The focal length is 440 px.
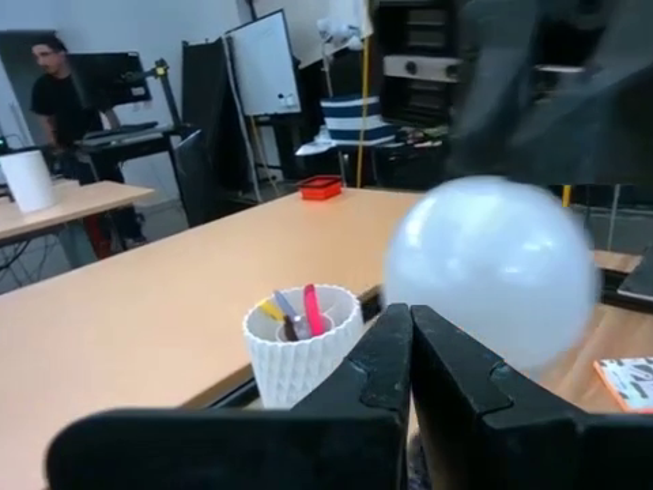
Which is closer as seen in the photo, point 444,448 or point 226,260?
point 444,448

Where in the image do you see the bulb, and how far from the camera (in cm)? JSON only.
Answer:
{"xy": [491, 272], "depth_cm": 11.4}

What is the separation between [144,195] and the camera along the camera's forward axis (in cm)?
208.7

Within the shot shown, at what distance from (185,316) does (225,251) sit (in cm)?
31.2

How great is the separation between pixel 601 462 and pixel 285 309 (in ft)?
1.43

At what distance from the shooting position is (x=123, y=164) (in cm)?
301.6

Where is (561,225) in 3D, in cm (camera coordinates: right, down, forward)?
(6.4, -0.5, 11.5)

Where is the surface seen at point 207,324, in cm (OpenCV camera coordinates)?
(-19.1, 12.9, 72.9)

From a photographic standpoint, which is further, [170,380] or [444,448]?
[170,380]

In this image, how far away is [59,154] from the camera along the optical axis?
9.240ft

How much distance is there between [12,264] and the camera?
2847 mm

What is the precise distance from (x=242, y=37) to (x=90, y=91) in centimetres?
151.0

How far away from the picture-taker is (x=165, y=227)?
3612 millimetres

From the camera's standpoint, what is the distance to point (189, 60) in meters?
3.63

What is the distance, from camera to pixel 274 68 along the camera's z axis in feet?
11.65

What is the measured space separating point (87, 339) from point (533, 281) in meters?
0.79

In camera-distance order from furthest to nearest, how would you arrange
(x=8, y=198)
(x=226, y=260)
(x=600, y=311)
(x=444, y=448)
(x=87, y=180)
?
(x=87, y=180)
(x=8, y=198)
(x=226, y=260)
(x=600, y=311)
(x=444, y=448)

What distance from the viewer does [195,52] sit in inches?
142.67
